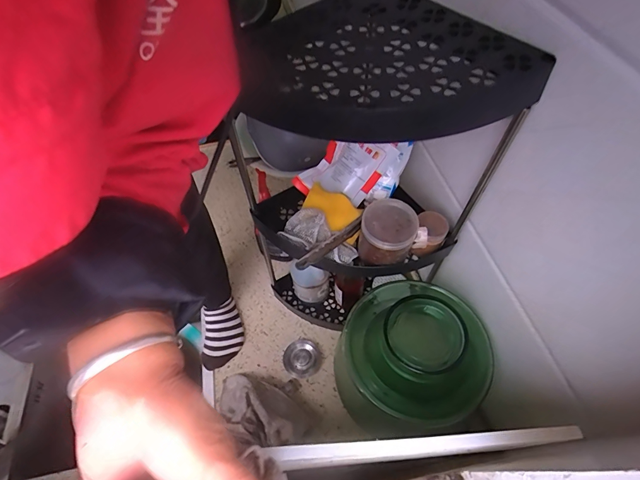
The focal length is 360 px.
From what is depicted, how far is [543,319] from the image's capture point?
45.0cm

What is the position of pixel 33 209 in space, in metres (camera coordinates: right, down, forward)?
(-0.086, -0.009, 0.109)

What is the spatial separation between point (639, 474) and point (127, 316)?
0.258 meters

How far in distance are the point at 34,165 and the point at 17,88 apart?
0.020m

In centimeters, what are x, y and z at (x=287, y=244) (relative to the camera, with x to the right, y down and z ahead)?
(-5.4, 0.7, 59.9)

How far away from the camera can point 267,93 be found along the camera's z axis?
36.3 centimetres

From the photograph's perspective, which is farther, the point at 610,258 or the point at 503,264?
the point at 503,264

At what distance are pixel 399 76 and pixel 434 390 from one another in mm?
425

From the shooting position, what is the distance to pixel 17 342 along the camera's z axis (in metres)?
0.170

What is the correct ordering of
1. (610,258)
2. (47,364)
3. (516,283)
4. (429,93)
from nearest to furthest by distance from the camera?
1. (429,93)
2. (610,258)
3. (516,283)
4. (47,364)

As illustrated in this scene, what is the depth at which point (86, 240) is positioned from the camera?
0.203 metres

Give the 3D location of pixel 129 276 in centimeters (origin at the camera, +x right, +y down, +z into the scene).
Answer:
(-10.8, 2.1, 20.6)

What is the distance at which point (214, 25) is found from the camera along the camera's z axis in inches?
7.57

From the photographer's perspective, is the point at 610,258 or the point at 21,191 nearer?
the point at 21,191

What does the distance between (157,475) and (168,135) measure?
0.200 metres

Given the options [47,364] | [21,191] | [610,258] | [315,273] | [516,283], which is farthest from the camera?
[47,364]

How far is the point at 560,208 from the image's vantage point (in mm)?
406

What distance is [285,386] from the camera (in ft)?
2.514

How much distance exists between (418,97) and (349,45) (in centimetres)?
10.1

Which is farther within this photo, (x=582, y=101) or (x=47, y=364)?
(x=47, y=364)

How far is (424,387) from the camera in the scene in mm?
529

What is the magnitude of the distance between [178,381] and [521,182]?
1.397ft

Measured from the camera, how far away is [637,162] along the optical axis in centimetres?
30.2
